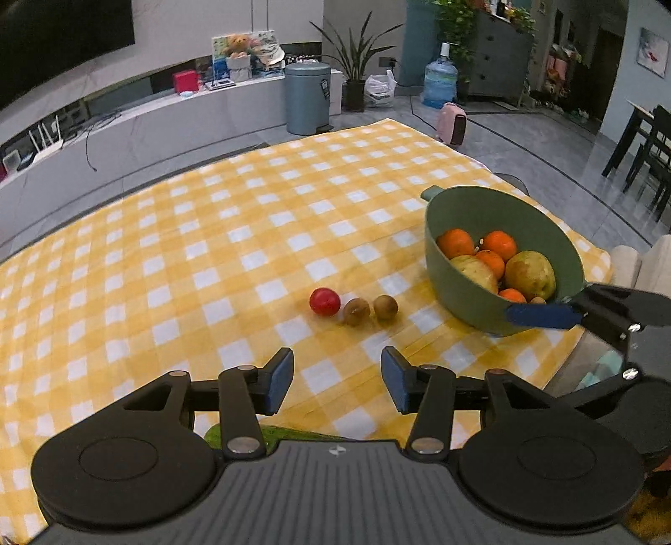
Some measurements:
Going straight from the pink heater at (451, 124) to the red tomato at (324, 301) covers 63.9 in.
The red tomato is roughly 1.3 in across.
Between the grey bin at (307, 98) and the green bowl at (447, 285), the distance is 60.9 in.
Comparing the pink heater with the green bowl, the object at greater depth is the pink heater.
The estimated depth of the grey bin from the camera is 57.6 in.
